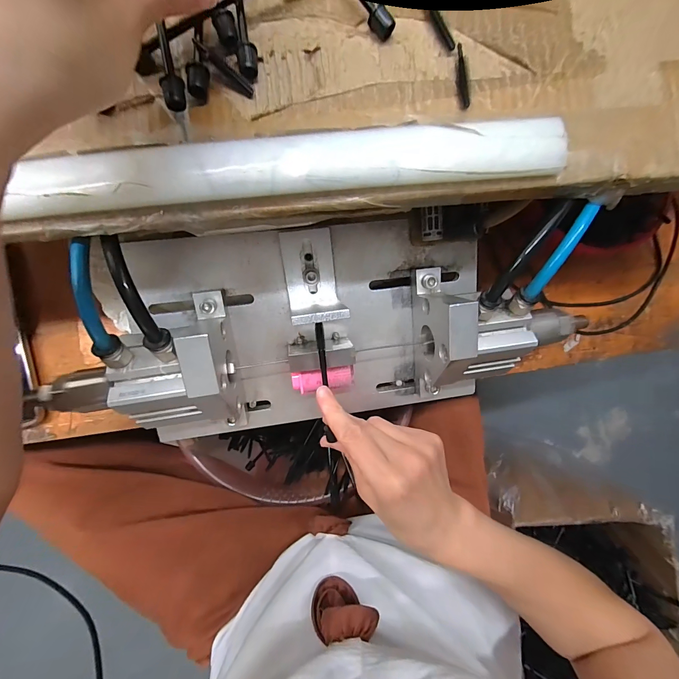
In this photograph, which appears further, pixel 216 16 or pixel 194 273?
pixel 194 273

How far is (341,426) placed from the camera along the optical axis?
0.738ft

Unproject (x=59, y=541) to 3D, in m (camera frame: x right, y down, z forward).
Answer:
(-0.289, 0.209, 0.338)

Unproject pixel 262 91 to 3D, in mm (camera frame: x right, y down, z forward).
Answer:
(-40, -129, 170)

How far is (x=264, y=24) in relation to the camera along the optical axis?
0.557ft

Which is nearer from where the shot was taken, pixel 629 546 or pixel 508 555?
pixel 508 555

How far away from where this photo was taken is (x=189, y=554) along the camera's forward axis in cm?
38.1

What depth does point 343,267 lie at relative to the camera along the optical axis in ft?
0.844

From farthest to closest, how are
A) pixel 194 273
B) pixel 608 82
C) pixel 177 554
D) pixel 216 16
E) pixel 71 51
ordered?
pixel 177 554
pixel 194 273
pixel 608 82
pixel 216 16
pixel 71 51

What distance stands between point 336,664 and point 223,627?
21.5cm

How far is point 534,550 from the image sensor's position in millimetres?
264

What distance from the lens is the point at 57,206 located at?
0.151 meters

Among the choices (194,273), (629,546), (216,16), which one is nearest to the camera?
(216,16)

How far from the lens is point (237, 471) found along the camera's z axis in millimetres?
478

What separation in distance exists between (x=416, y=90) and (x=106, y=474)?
46.1cm

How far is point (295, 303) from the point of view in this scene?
252 mm

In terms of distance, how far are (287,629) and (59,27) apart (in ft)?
1.332

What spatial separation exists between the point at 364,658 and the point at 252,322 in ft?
0.824

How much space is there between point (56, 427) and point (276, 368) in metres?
0.196

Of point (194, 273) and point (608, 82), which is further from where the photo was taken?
point (194, 273)

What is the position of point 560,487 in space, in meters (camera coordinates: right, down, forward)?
(0.448, 0.301, 0.665)

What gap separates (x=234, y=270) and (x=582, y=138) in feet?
0.747

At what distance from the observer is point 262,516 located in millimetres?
408
